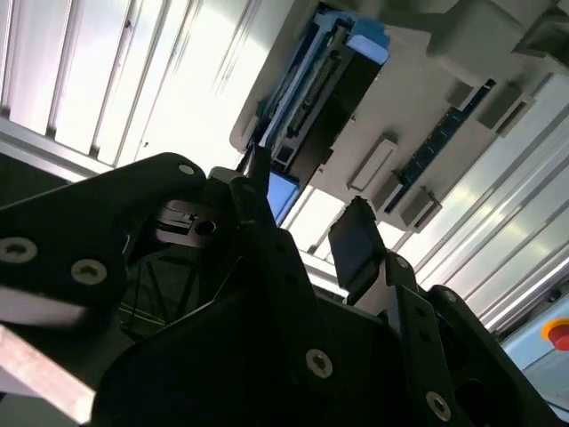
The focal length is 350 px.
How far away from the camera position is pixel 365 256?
0.412 feet

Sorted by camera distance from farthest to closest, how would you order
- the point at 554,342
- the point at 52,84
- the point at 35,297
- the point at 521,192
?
the point at 554,342 > the point at 521,192 > the point at 52,84 > the point at 35,297

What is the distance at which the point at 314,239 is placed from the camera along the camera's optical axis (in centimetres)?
38.4

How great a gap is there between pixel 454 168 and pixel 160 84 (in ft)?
0.91

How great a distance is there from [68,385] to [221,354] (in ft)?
0.08

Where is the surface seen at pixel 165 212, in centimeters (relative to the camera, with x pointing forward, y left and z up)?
(9.7, 3.2, 0.0)

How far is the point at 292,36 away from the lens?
0.28 meters

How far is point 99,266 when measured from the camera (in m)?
0.06

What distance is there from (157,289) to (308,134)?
121.3 cm

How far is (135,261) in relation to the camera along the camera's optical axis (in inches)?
3.59

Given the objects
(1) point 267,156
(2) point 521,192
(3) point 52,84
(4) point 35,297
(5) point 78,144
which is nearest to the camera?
(4) point 35,297

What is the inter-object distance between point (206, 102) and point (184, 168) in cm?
22.5

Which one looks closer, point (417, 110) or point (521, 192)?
point (417, 110)

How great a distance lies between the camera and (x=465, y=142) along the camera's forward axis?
31.8 centimetres

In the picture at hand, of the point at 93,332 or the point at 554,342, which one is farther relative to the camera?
the point at 554,342

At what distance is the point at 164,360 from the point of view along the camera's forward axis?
0.199 feet

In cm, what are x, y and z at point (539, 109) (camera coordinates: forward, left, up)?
(30.9, -22.7, 9.0)

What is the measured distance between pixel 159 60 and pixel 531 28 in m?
0.29

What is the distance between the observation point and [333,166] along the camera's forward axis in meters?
0.33

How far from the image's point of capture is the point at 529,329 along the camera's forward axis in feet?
1.34

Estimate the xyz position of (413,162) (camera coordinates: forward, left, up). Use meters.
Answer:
(0.318, -0.118, 0.045)

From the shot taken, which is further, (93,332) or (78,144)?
(78,144)

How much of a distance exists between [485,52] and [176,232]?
0.488ft
